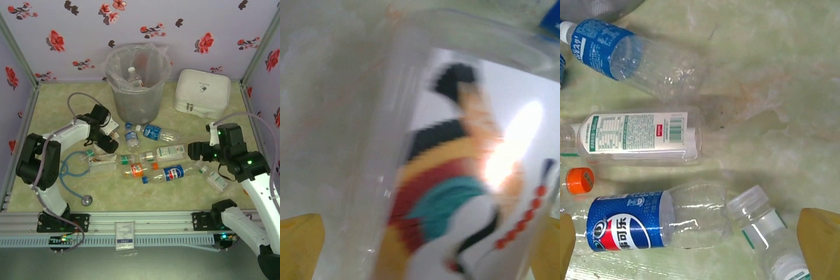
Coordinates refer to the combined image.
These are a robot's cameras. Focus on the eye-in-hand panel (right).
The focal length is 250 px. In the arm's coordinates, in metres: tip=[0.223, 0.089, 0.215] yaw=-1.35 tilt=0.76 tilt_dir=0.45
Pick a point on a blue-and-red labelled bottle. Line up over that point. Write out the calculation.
Blue-and-red labelled bottle: at (646, 218)
Where the gripper would land: (722, 210)
Offset right in the image ~ -0.070 m
Offset up in the image ~ -0.006 m
Image right, in the arm's axes = (cos(yaw), sin(yaw)) = (cos(-1.35), sin(-1.35)) = (0.219, -0.976)
Image up, in the arm's axes = (-sin(yaw), cos(yaw)) = (0.976, 0.219)
Move = offset right * image right + offset up * image up = -0.070 * (0.219, -0.976) + (-0.006) * (0.976, 0.219) = (-0.021, 0.067) m
Goal = tip + move = (0.223, 0.089) + (-0.021, 0.067) = (0.202, 0.156) m
Length of the move = sqrt((-0.021)**2 + 0.067**2) = 0.070 m
Lined up already (within 0.02 m)? 0.070 >= 0.02, so no
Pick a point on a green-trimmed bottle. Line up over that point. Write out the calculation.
Green-trimmed bottle: at (769, 228)
Where the gripper would land: (722, 210)
Offset right in the image ~ 0.043 m
Offset up in the image ~ -0.016 m
Image right, in the arm's axes = (cos(yaw), sin(yaw)) = (cos(-1.35), sin(-1.35)) = (0.219, -0.976)
Image up, in the arm's axes = (-sin(yaw), cos(yaw)) = (0.976, 0.219)
Move = offset right * image right + offset up * image up = 0.043 * (0.219, -0.976) + (-0.016) * (0.976, 0.219) = (-0.006, -0.045) m
Goal = tip + move = (0.223, 0.089) + (-0.006, -0.045) = (0.217, 0.044) m
Length of the move = sqrt((-0.006)**2 + (-0.045)**2) = 0.045 m
Lined up already (within 0.02 m)? 0.045 >= 0.02, so no
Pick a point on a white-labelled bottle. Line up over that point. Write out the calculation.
White-labelled bottle: at (637, 136)
Where the gripper would land: (722, 210)
Offset right in the image ~ -0.078 m
Offset up in the image ~ 0.074 m
Image right, in the arm's axes = (cos(yaw), sin(yaw)) = (cos(-1.35), sin(-1.35)) = (0.219, -0.976)
Image up, in the arm's axes = (-sin(yaw), cos(yaw)) = (0.976, 0.219)
Move = offset right * image right + offset up * image up = -0.078 * (0.219, -0.976) + 0.074 * (0.976, 0.219) = (0.055, 0.092) m
Goal = tip + move = (0.223, 0.089) + (0.055, 0.092) = (0.278, 0.181) m
Length of the move = sqrt(0.055**2 + 0.092**2) = 0.107 m
Lined up already (within 0.02 m)? 0.107 >= 0.02, so no
